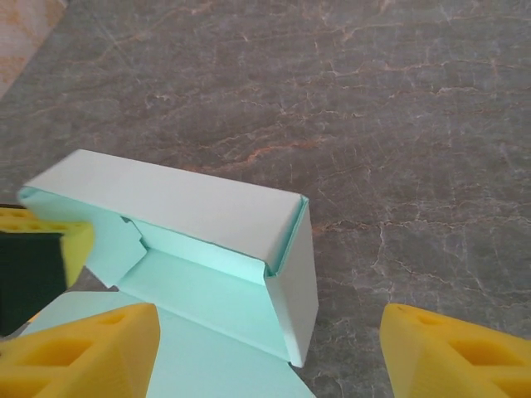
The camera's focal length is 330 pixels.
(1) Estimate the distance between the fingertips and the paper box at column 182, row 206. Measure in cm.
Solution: 7.1
